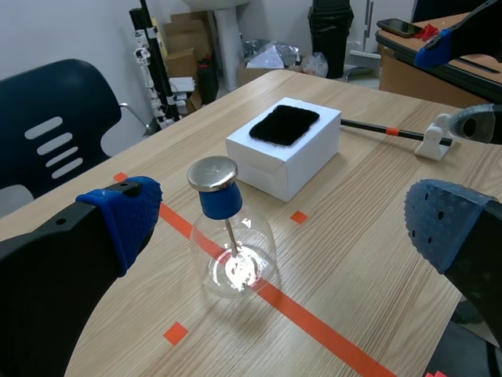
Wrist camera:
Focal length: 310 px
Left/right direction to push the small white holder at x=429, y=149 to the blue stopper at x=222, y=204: left.
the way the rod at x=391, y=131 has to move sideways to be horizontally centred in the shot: left.
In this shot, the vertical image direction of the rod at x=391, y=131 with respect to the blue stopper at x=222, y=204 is up.
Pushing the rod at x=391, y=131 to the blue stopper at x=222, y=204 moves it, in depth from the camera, closer
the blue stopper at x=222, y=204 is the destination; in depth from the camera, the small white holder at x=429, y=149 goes closer
